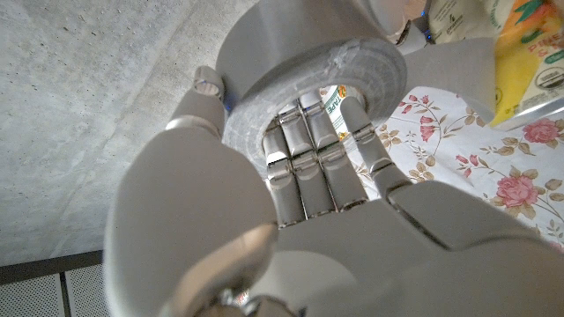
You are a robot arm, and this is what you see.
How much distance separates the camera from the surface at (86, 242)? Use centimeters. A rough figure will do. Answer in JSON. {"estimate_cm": 106}
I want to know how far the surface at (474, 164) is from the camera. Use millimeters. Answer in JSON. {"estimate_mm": 408}
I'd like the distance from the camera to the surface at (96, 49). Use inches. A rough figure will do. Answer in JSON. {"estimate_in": 24}
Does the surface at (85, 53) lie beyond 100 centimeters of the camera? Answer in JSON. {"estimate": false}
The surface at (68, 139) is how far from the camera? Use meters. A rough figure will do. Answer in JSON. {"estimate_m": 0.72}
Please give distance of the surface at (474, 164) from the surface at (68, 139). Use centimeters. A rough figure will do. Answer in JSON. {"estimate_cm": 124}
